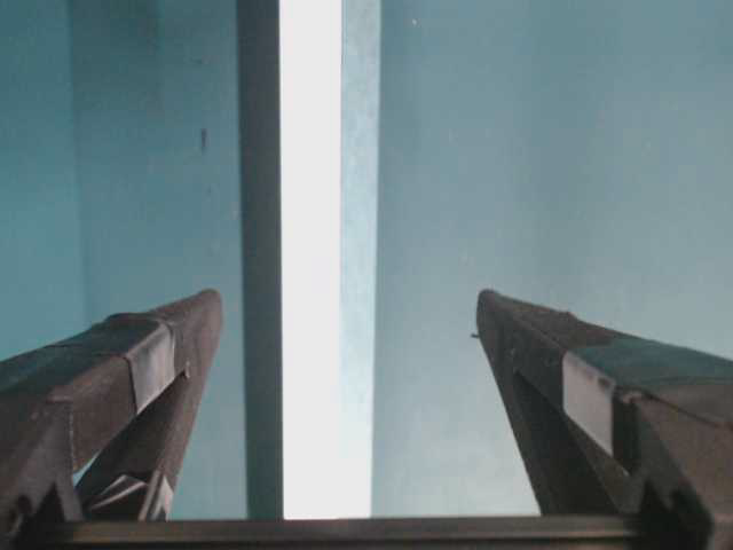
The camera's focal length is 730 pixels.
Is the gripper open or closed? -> The gripper is open, with a wide gap between its two fingers.
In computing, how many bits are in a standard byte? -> Eight bits
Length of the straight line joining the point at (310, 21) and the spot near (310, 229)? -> 6.2 centimetres.
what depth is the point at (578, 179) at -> 23.1 centimetres.
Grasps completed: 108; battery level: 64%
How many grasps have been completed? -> 108 grasps have been completed.
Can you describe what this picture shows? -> Two dark gripper fingers reach into view in front of blue-green surfaces, with a bright white vertical strip beside a dark one between them.
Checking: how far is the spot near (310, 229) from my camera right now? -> 22.4 centimetres.
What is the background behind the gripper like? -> Plain blue-green surfaces, like painted walls
